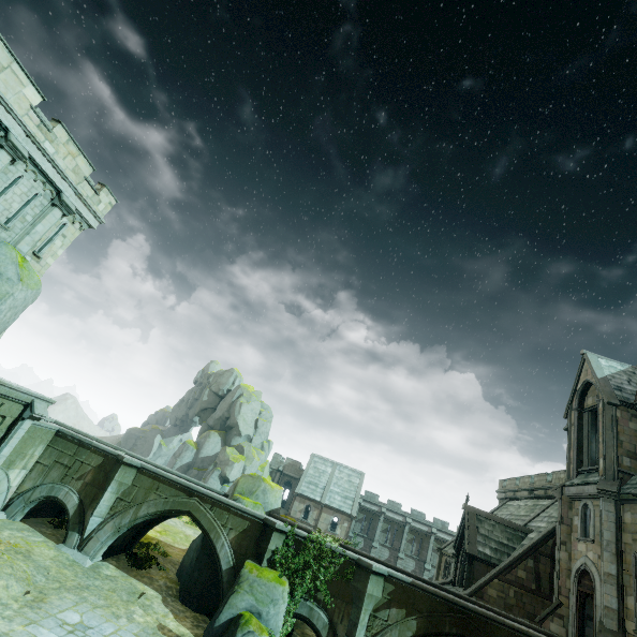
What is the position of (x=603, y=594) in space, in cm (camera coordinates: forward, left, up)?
(1616, -1376, -1338)

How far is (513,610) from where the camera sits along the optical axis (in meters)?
21.9

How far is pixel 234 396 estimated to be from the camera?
5550 cm

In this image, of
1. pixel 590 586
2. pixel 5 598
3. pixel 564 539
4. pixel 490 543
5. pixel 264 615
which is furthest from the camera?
pixel 490 543

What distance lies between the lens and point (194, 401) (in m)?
67.9

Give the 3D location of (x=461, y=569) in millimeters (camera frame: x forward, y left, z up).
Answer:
(25252, -10719, -18869)

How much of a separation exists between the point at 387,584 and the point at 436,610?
245 centimetres

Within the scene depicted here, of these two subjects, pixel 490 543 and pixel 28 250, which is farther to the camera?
pixel 490 543

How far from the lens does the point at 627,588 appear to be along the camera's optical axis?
15.9 metres

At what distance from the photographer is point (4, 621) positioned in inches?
439

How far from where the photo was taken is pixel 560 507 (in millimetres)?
20998

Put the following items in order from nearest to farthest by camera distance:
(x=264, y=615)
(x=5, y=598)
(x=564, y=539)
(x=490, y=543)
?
(x=5, y=598), (x=264, y=615), (x=564, y=539), (x=490, y=543)

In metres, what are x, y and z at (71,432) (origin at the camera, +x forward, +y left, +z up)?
(20.61, 14.69, -6.84)

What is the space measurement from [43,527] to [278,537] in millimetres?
13517

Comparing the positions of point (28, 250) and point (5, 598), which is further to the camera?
point (28, 250)

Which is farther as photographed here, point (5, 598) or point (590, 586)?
point (590, 586)

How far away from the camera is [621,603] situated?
15.6m

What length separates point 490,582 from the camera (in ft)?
74.1

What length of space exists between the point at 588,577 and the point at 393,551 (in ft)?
116

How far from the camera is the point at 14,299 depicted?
50.5 feet

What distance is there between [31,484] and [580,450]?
33.3m

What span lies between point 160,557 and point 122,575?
490 cm

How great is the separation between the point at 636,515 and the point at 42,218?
32.4m
